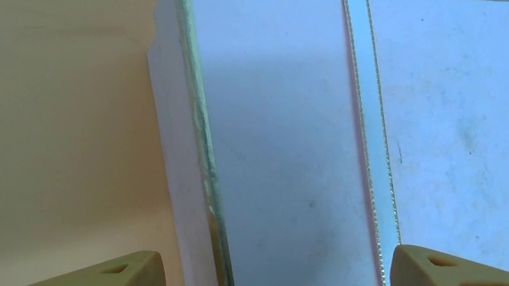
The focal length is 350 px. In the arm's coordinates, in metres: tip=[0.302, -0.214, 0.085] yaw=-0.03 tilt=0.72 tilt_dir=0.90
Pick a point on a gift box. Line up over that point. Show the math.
Gift box: at (343, 120)
Where the gripper would land: (273, 261)
Error right in the image ≈ 0.023 m
Error up in the image ≈ 0.041 m
Image right, in the arm's axes = (cos(yaw), sin(yaw)) = (cos(-0.03), sin(-0.03)) = (1.000, -0.030)
Image up, in the arm's axes = (-sin(yaw), cos(yaw)) = (0.030, 1.000)
Move = error right × image right + error up × image up = 0.023 × (1.000, -0.030) + 0.041 × (0.030, 1.000) = (0.024, 0.040) m
Goal = tip + move = (0.302, -0.214) + (0.024, 0.040) = (0.326, -0.174) m
Length of the move = √(0.024² + 0.040²) = 0.047 m
Already lined up (within 0.02 m)? 0.047 ≥ 0.02, so no
